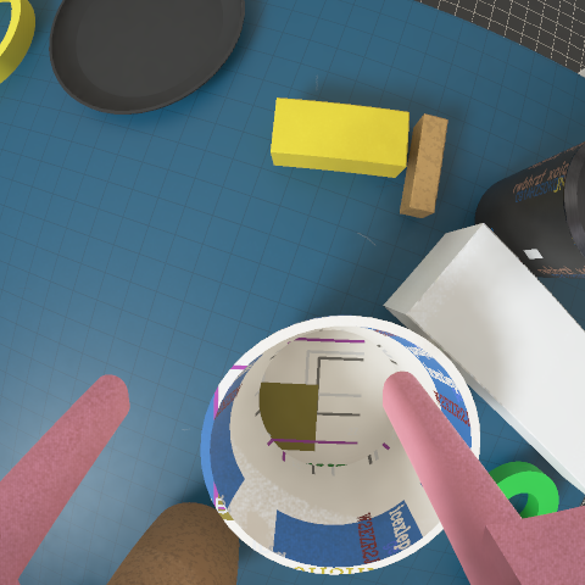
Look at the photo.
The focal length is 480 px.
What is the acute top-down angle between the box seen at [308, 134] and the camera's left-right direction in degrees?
6
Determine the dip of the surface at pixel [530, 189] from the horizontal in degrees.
90
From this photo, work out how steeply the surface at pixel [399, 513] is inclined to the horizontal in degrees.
83
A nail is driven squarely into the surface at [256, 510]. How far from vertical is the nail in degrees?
84
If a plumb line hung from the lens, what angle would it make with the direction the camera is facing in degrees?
3
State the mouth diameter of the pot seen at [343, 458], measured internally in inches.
5
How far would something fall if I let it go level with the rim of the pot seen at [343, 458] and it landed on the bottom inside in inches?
4
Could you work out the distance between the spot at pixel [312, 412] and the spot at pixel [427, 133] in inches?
7
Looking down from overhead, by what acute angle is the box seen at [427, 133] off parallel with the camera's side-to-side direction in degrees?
79
